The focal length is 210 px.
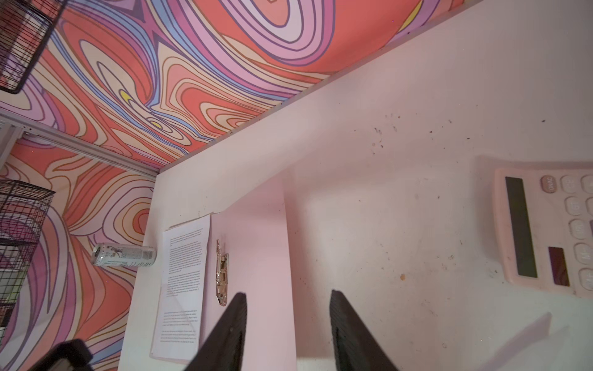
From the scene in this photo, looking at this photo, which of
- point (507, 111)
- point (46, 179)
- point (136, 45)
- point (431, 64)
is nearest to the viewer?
point (507, 111)

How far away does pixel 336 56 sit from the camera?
0.45m

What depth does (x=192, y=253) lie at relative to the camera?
55.6cm

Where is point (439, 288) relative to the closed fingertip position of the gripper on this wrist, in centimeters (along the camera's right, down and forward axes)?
(19.6, 7.1, 16.7)

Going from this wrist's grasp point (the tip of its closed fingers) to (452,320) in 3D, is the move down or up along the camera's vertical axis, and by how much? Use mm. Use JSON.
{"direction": "down", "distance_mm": 100}

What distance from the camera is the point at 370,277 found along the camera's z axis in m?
0.31

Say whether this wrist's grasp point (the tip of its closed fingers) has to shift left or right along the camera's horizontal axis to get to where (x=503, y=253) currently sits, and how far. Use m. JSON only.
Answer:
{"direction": "right", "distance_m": 0.224}

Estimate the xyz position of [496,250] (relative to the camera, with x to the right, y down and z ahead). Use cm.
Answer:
(24.8, 7.2, 24.4)

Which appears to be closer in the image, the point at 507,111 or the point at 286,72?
the point at 507,111

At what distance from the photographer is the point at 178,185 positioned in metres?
0.71

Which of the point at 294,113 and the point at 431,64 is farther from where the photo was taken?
the point at 294,113

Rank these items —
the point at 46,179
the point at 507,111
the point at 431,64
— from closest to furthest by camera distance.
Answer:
the point at 507,111
the point at 431,64
the point at 46,179

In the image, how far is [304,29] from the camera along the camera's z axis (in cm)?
40.6

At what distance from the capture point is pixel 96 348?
2.036 feet

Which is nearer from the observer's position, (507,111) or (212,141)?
(507,111)

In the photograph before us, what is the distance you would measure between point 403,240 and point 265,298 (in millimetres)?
263

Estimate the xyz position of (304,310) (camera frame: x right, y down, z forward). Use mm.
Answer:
(32, 196, 349)

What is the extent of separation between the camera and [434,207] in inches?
11.38

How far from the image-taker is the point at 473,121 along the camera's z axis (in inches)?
11.56

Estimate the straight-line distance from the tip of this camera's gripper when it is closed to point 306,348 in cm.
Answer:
30.4

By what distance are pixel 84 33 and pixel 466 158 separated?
705mm

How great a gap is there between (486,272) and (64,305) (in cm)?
95.4

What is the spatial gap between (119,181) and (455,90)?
0.99m

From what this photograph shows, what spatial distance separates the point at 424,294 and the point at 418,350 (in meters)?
0.06

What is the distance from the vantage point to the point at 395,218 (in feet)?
1.03

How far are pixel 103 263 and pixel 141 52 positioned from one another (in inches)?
19.89

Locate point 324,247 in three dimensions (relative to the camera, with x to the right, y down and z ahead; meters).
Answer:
(0.068, 0.101, 0.360)
